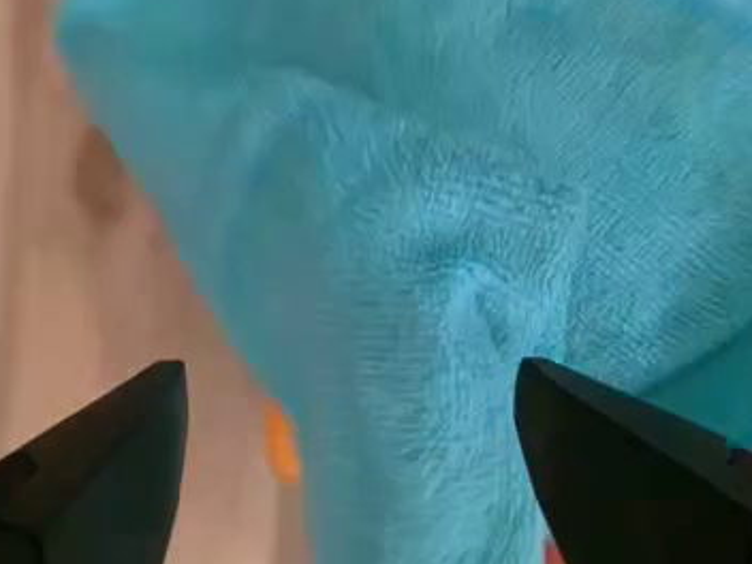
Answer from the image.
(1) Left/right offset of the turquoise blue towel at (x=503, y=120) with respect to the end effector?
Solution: right 39 mm
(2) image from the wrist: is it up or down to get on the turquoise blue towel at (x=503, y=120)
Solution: up
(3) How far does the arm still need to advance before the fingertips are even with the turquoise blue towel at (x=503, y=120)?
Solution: 70 mm
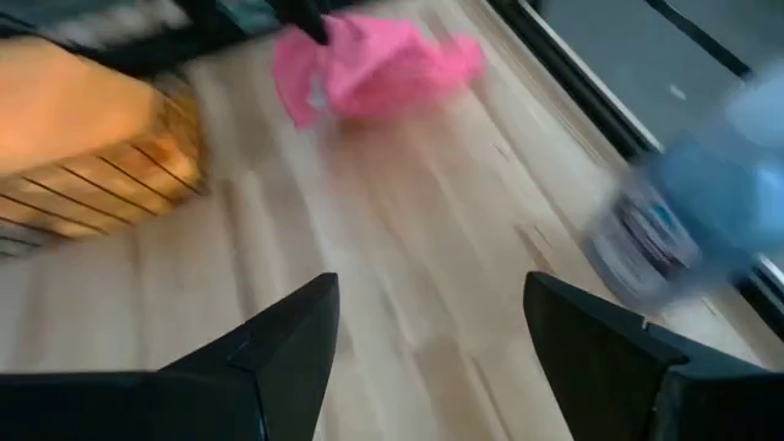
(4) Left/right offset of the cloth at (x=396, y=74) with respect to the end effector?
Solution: left 13 mm
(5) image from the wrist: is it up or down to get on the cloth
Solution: up
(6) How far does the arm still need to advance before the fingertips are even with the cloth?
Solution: 330 mm
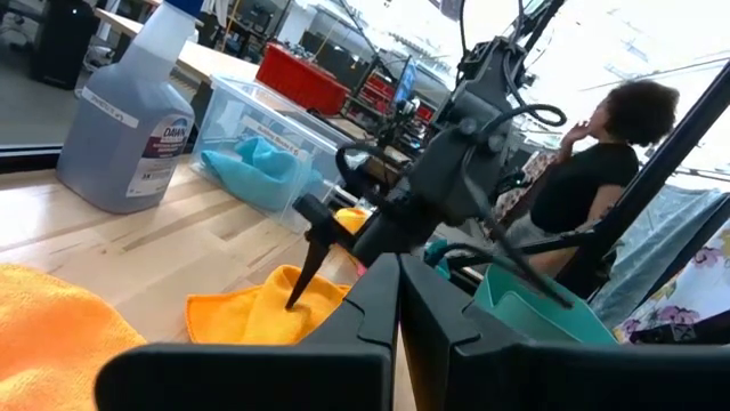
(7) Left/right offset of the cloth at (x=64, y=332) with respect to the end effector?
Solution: left 209 mm
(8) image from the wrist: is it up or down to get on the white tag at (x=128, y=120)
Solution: up
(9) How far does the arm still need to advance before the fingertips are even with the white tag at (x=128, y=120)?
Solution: 265 mm
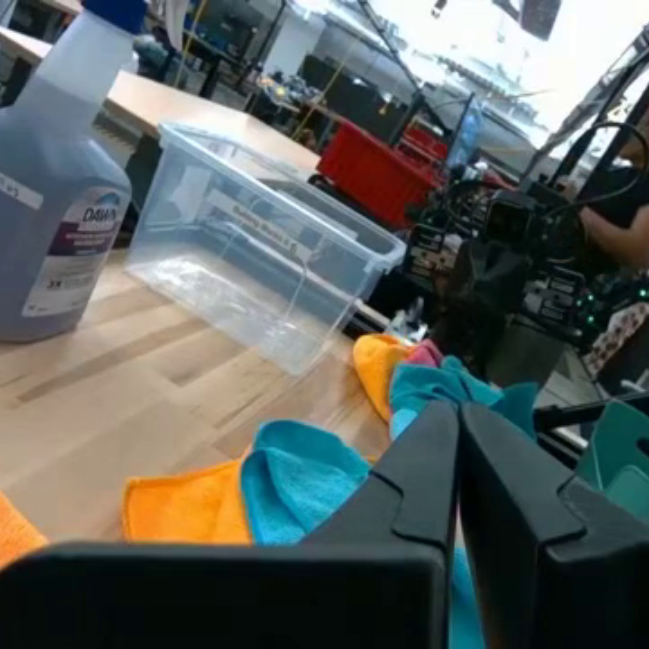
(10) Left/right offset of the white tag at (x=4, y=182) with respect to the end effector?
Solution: left 258 mm
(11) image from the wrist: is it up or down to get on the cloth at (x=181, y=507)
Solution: down
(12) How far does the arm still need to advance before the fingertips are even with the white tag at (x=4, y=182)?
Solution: 265 mm
